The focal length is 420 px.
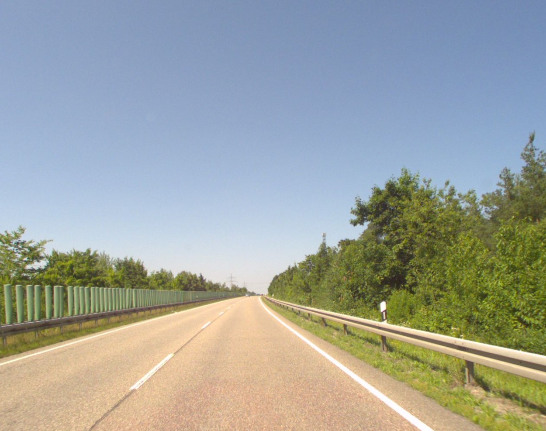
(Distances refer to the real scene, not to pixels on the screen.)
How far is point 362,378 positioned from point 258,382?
5.94ft

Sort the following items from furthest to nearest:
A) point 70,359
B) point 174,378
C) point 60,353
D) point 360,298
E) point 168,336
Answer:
point 360,298
point 168,336
point 60,353
point 70,359
point 174,378

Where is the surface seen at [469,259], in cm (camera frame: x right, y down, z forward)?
(715, 167, 1637)

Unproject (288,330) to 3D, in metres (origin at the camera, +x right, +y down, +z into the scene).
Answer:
(0.54, 4.41, 16.06)

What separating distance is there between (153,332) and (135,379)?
9.60 meters

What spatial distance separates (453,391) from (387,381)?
1.04 meters

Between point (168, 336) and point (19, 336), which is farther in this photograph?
point (168, 336)

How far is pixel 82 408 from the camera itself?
201 inches

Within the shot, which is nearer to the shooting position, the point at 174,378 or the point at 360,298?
the point at 174,378

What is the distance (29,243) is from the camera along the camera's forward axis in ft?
101

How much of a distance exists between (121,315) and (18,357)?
1306 centimetres

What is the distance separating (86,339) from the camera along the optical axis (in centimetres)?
1368

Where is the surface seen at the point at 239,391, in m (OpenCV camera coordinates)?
(-0.52, 2.64, 6.12)

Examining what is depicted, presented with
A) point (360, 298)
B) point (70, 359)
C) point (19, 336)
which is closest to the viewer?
point (70, 359)

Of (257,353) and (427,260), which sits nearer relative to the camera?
(257,353)

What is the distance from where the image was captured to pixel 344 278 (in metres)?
26.9

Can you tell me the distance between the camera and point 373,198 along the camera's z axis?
26255 millimetres

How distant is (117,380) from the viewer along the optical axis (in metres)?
6.85

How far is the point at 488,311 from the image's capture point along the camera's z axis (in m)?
11.6

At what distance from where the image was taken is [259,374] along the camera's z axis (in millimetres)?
7308

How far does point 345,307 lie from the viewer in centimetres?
2651

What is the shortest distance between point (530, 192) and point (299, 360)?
118 ft

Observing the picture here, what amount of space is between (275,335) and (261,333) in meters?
0.96
